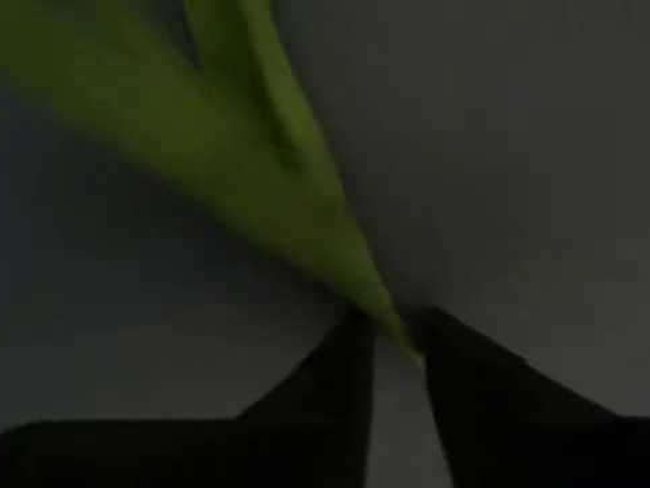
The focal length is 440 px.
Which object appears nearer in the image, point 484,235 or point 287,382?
point 287,382

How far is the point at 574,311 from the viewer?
0.108 metres

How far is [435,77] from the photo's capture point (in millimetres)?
80

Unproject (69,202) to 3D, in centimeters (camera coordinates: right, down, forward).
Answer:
(-4.7, -0.8, 8.5)

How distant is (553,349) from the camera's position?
0.113 meters

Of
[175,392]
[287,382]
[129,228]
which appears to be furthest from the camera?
[175,392]

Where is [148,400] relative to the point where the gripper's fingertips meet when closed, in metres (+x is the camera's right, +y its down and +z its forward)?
(-0.061, 0.018, 0.001)

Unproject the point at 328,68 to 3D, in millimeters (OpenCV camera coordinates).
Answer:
(1, -31, 78)

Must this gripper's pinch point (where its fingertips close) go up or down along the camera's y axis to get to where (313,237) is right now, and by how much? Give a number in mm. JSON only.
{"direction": "up", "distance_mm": 21}

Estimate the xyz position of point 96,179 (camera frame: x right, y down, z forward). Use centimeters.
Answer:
(-4.1, -1.2, 8.2)

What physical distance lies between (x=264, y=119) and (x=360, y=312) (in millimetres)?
45

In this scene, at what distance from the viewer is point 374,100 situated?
0.265 feet

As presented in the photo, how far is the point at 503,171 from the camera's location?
0.089 m

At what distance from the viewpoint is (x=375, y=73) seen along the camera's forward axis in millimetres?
79

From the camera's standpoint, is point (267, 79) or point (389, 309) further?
point (389, 309)

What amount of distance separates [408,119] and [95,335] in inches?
3.17

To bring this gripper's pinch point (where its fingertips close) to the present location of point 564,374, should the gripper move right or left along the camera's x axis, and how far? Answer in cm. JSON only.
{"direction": "right", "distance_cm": 4.9}

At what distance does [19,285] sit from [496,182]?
100 mm

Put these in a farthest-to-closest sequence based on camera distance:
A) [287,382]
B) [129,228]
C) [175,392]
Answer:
1. [175,392]
2. [129,228]
3. [287,382]

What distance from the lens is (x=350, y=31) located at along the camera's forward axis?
0.247 ft

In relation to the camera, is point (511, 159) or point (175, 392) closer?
point (511, 159)

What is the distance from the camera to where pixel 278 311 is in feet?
0.321

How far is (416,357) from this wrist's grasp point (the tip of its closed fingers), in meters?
0.010

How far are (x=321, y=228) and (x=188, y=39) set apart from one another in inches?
1.57

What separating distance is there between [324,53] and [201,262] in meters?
0.047

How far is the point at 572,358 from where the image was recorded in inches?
4.55

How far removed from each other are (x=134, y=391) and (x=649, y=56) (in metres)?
0.133
